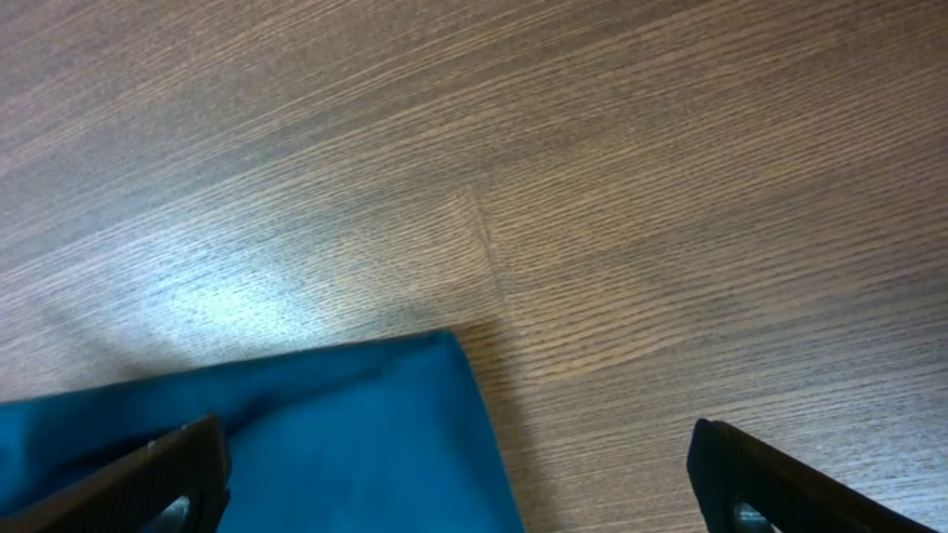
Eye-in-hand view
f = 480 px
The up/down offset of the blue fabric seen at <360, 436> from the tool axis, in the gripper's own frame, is 10.7 centimeters down.
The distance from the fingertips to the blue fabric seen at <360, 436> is 16.4 centimeters.
